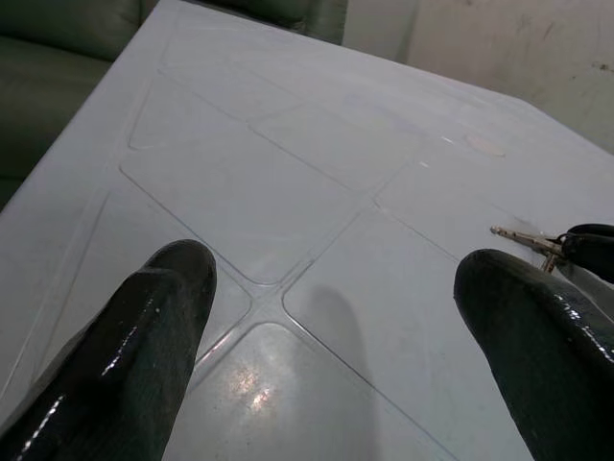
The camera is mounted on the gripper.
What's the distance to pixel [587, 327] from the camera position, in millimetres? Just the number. 63
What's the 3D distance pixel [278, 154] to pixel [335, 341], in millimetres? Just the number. 144
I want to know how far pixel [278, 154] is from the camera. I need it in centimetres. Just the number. 25
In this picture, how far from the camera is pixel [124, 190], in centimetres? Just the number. 17
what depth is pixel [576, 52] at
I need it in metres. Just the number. 0.96
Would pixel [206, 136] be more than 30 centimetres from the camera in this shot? no
